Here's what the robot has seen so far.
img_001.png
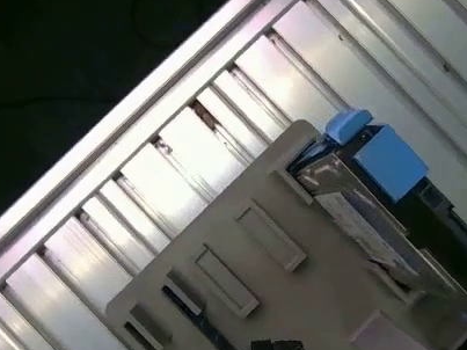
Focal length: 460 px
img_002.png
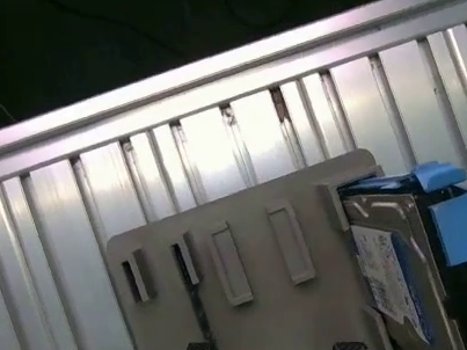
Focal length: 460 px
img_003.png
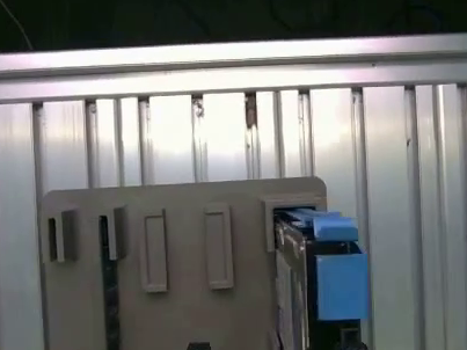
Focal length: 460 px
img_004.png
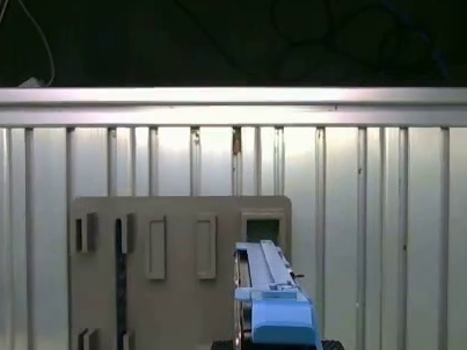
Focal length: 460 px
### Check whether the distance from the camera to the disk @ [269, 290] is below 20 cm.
Yep.

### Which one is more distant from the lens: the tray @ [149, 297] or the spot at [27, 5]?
The spot at [27, 5].

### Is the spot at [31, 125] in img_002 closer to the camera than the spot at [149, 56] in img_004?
Yep.

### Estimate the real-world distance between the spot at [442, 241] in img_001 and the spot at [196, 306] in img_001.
17.2 cm.

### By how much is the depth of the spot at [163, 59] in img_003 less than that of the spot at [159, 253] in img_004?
7.7 cm.

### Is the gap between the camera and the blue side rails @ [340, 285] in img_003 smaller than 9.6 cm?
Nope.

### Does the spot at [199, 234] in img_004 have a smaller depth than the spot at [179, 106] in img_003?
Nope.

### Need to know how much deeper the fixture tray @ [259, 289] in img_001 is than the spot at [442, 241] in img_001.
13.9 cm.

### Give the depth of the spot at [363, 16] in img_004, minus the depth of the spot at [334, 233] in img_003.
104.9 cm.

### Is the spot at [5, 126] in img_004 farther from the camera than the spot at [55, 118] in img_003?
Yep.

